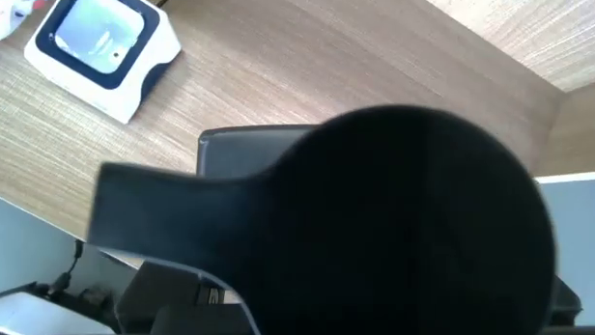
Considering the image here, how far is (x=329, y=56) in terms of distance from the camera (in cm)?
41.3

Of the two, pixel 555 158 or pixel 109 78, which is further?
pixel 555 158

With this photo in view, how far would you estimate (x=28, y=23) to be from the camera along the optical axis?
1.100 ft

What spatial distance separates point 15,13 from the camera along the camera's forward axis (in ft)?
1.03

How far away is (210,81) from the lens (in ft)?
1.23

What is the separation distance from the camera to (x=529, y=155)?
0.45m

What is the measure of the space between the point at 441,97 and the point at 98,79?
0.41 m

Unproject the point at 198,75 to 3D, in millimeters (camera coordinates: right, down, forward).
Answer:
(-117, -108, 373)

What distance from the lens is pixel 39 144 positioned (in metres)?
0.32

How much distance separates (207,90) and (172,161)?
0.09m

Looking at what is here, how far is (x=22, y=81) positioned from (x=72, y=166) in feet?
0.34

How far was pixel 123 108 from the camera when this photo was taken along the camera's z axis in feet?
1.04

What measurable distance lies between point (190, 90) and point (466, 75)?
373 millimetres

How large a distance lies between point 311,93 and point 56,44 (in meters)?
0.27

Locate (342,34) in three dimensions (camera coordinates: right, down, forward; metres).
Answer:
(0.059, -0.177, 0.421)

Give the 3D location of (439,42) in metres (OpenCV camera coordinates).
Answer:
(0.200, -0.175, 0.446)

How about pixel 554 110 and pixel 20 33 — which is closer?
pixel 20 33

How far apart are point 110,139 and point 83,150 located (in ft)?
0.09

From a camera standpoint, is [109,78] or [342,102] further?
[342,102]

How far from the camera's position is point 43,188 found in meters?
0.32

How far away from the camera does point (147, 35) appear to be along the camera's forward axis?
30.4 centimetres
